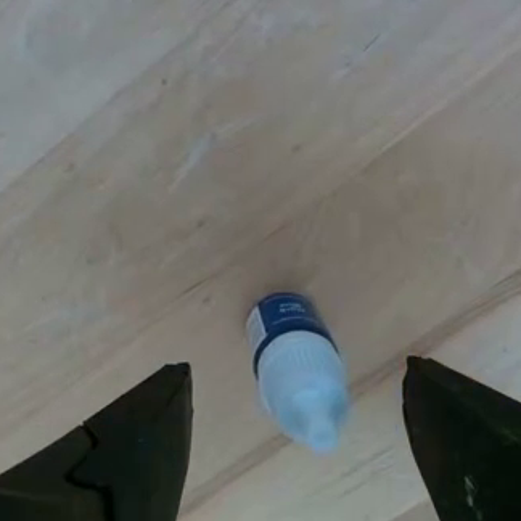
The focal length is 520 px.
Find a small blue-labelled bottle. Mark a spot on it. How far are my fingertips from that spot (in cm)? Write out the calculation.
Where the fingertips would meet: at (293, 373), depth ~ 11.0 cm
Small blue-labelled bottle: at (296, 369), depth ~ 10.1 cm
Forward = object depth - fingertip depth = 10.1 - 11.0 = -0.9 cm
Right of the fingertips ~ 0.0 cm
Down from the fingertips ~ -0.2 cm
Distance = sqrt(forward**2 + right**2 + down**2) = sqrt((-0.9)**2 + 0.0**2 + (-0.2)**2) = 0.9 cm
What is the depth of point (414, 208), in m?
0.126
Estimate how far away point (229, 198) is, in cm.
12.3
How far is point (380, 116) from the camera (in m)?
0.119
